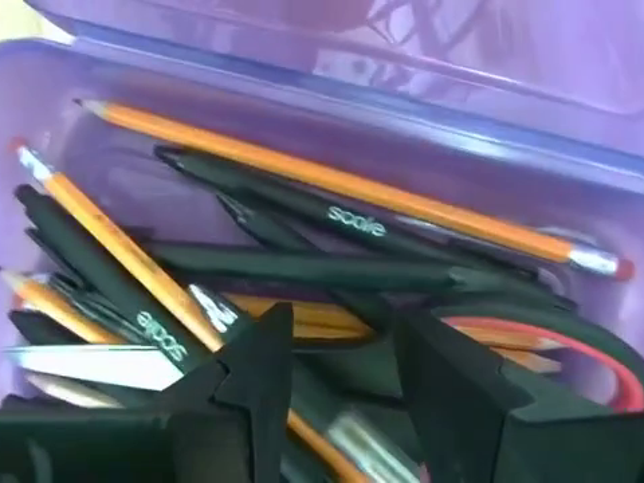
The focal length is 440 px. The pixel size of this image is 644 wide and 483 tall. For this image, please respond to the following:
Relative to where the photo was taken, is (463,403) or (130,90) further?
(130,90)

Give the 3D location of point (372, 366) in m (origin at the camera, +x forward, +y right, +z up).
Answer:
(0.131, 0.015, -0.038)

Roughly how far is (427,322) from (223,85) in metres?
0.104

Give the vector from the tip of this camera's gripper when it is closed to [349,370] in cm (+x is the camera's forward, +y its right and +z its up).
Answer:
(2.2, 0.2, -2.0)

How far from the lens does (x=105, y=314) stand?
5.29 inches

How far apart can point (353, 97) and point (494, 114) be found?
0.046m

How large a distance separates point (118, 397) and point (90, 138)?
0.289 ft

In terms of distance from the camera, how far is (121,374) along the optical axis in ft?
0.435

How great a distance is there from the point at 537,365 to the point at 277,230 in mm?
89

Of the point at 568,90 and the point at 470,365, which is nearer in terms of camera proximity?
the point at 470,365

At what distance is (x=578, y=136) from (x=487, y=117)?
0.029 meters

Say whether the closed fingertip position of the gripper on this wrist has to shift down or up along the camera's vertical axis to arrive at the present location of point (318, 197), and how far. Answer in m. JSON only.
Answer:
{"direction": "up", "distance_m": 0.033}

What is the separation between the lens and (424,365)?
0.085m

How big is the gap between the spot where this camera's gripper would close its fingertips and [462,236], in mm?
50

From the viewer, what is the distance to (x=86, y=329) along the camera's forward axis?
13.5 cm

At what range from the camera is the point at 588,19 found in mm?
142

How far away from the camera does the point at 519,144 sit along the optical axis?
0.141 metres

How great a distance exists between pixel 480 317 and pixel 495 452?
72 mm

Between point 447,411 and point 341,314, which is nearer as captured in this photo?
point 447,411

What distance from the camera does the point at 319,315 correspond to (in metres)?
0.137

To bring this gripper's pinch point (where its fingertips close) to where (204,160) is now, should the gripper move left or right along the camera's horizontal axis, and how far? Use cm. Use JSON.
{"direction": "left", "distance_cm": 4.4}

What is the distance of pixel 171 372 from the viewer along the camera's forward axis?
0.129 m

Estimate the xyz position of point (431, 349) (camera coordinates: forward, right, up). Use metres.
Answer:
(0.081, 0.020, -0.020)

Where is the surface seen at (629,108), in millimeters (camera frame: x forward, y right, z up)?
(142, 98, 42)

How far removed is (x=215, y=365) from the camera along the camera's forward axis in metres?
0.070
